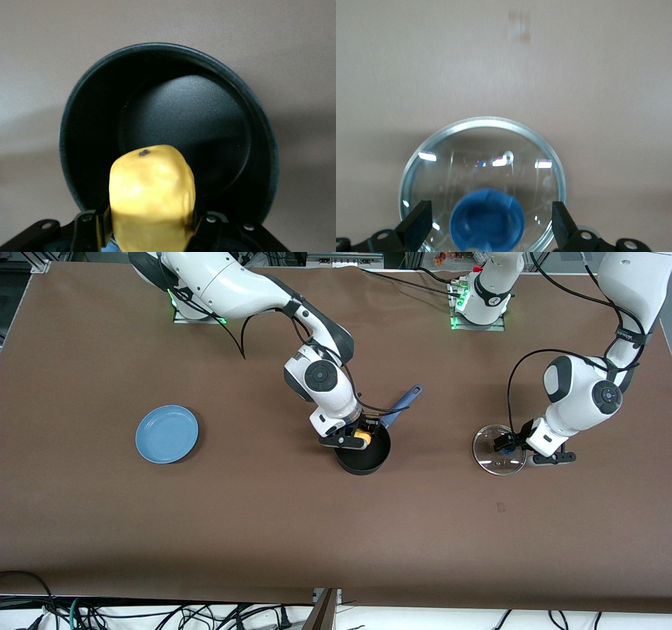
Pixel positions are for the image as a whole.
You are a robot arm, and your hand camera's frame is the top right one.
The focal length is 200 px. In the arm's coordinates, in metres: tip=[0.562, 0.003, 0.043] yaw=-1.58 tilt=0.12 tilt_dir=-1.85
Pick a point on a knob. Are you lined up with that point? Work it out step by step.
Knob: at (487, 219)
Going straight down, the gripper lands at: (491, 197)
Error right in the image ≈ -0.005 m
Error up in the image ≈ -0.019 m
Image right, in the arm's axes = (cos(yaw), sin(yaw)) = (cos(-1.58), sin(-1.58)) = (-0.009, -1.000)
Image up, in the arm's axes = (-sin(yaw), cos(yaw)) = (1.000, -0.009)
Move = error right × image right + error up × image up = -0.005 × (-0.009, -1.000) + (-0.019) × (1.000, -0.009) = (-0.019, 0.005) m
Goal = tip + move = (0.562, 0.003) + (-0.019, 0.005) = (0.543, 0.008) m
Length of the move = √((-0.019)² + 0.005²) = 0.01965 m
Lined up (within 0.02 m)? 0.01965 < 0.02, so yes
